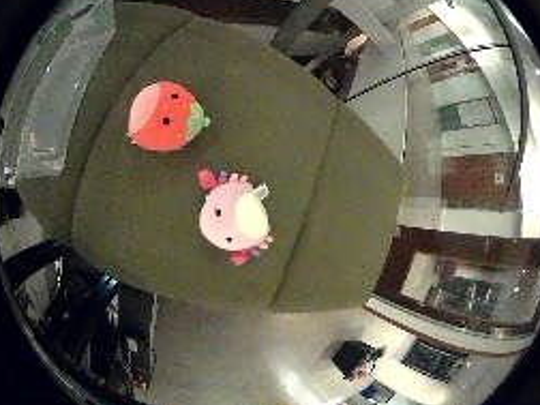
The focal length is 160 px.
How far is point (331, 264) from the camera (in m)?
0.490
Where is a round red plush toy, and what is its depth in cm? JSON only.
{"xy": [168, 118], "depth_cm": 20.5}
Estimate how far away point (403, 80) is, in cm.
211.3
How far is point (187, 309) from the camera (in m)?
0.672
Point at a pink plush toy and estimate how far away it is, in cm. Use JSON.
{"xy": [234, 219], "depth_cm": 25.2}
